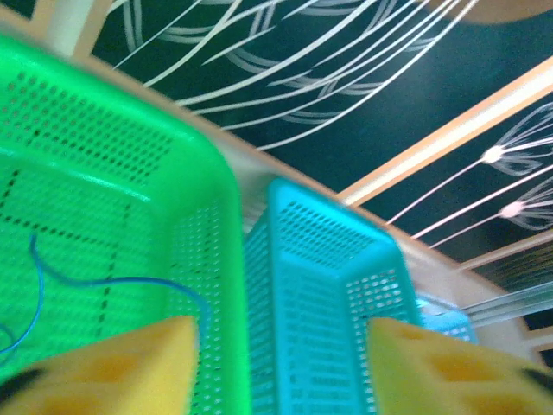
From where the picture was taken, the spot at [335, 67] is about 30 cm away.
The image puts the spot at [286, 221] at a depth of 43 cm.
From the lens, the spot at [481, 63] is about 30 cm away.
Of the spot at [343, 297] and the spot at [239, 248], the camera is farther from the spot at [343, 297].
In camera coordinates, the spot at [527, 218] has a depth of 52 cm.
The spot at [506, 293] appears at a camera distance of 78 cm.
